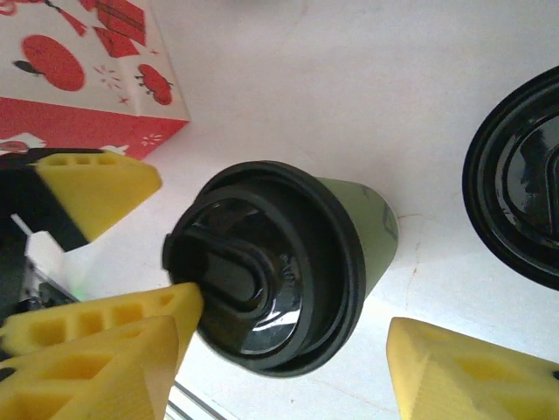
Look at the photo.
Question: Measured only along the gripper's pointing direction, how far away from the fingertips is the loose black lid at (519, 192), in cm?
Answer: 7.6cm

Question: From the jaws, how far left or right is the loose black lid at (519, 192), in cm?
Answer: right 10.9cm

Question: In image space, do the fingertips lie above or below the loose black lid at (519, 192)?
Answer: below

